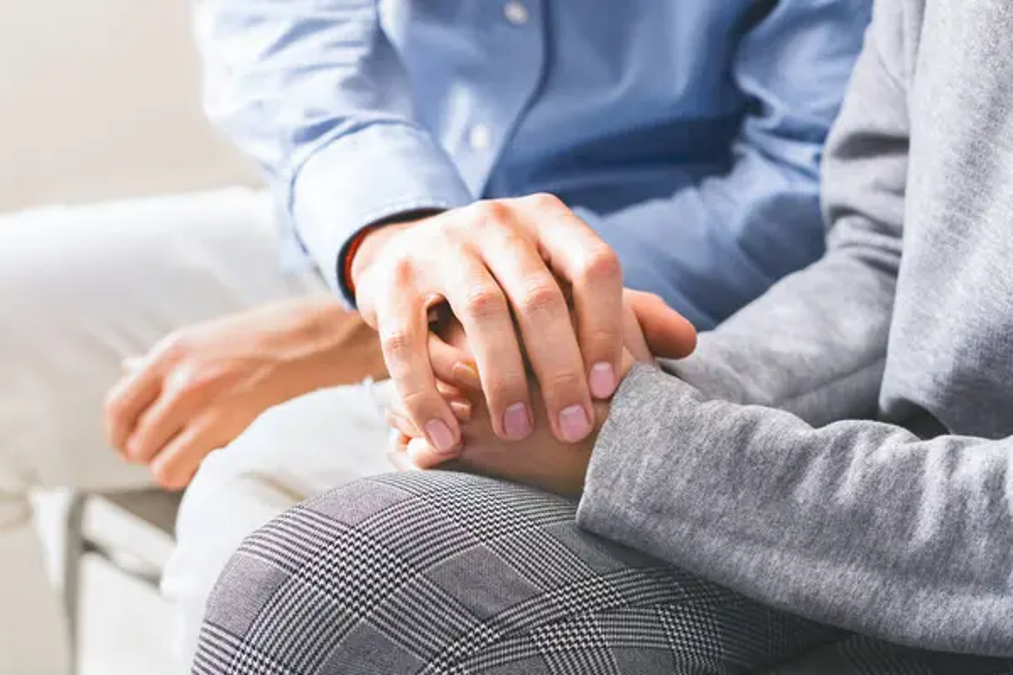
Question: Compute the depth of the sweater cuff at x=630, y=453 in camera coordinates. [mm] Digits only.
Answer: 777

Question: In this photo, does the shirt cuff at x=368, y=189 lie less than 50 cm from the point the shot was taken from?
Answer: no

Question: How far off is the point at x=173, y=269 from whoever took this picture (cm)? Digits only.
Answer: 116

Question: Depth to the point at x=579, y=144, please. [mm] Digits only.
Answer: 1120

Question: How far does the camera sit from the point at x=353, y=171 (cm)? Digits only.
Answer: 105

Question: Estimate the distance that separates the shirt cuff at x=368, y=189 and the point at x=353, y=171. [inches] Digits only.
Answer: 1

